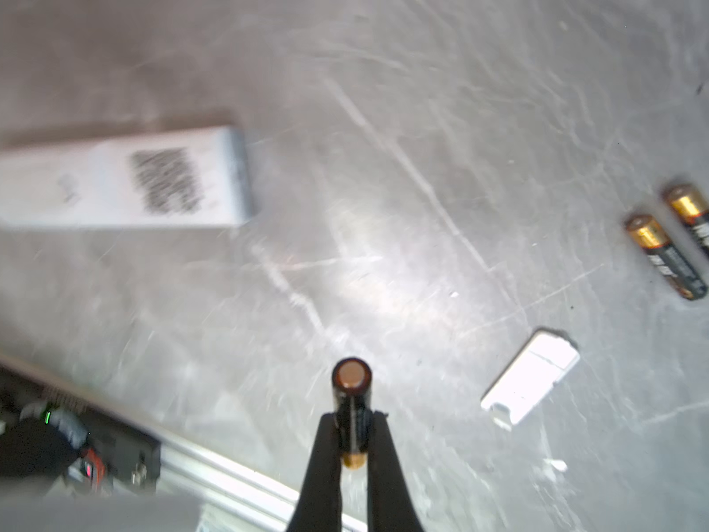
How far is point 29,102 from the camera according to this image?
19.2cm

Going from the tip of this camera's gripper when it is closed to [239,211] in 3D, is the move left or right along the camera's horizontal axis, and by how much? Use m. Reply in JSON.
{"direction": "left", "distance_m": 0.066}

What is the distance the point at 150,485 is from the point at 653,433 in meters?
0.409

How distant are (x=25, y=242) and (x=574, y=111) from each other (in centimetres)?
37.1

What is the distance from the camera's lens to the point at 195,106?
6.59 inches

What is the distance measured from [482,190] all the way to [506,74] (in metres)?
0.048

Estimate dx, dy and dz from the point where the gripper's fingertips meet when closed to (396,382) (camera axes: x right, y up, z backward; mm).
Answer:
(26, -24, -102)

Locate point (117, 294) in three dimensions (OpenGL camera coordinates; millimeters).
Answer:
(-179, -20, -231)

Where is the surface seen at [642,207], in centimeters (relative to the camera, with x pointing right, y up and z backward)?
(13.3, 2.5, -13.3)

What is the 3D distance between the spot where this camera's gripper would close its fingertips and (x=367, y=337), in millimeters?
96

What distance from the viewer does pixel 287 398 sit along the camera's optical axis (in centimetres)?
22.6

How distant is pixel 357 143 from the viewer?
0.153 metres

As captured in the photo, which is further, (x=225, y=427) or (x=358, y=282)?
(x=225, y=427)

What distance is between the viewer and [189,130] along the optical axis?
6.80 inches

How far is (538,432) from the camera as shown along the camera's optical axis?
185mm

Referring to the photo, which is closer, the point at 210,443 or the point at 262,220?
the point at 262,220

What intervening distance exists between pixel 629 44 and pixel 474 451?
0.724ft

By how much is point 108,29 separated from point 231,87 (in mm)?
77

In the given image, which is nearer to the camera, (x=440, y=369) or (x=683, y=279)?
(x=683, y=279)

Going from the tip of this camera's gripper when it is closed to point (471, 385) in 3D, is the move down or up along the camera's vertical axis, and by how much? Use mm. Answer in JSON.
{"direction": "down", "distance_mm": 21}

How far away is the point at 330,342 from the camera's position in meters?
0.199

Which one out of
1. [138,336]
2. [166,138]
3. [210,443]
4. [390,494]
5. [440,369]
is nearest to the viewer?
[390,494]

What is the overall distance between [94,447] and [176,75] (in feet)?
1.063

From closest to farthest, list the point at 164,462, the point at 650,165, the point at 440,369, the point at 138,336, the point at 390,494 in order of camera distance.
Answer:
the point at 390,494, the point at 650,165, the point at 440,369, the point at 138,336, the point at 164,462

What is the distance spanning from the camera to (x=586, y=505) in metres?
0.195

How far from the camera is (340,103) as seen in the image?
0.488ft

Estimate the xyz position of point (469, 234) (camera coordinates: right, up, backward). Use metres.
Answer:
(0.060, 0.016, -0.155)
